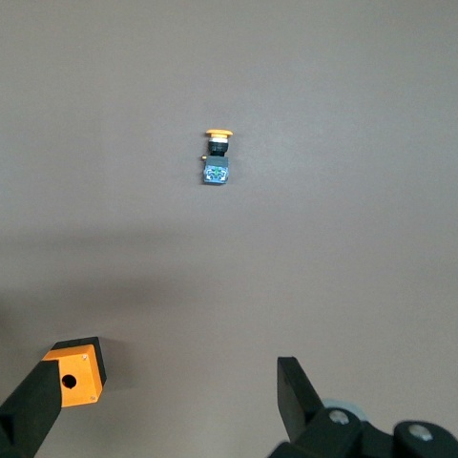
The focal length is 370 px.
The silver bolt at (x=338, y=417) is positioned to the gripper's right.
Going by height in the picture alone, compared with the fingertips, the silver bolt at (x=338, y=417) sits lower.
